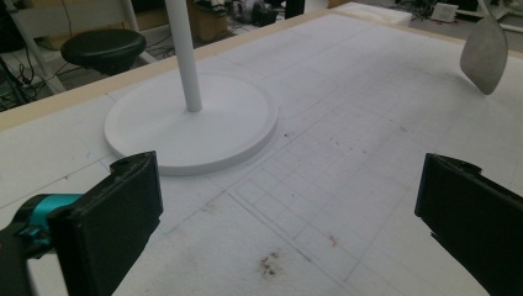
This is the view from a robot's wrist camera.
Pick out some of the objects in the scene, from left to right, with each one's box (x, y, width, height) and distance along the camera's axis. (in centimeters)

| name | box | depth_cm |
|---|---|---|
| black round stool | [60, 28, 87, 47] | 100.9 |
| white round stand | [105, 72, 173, 103] | 32.1 |
| gray metal spatula | [460, 15, 48, 80] | 38.9 |

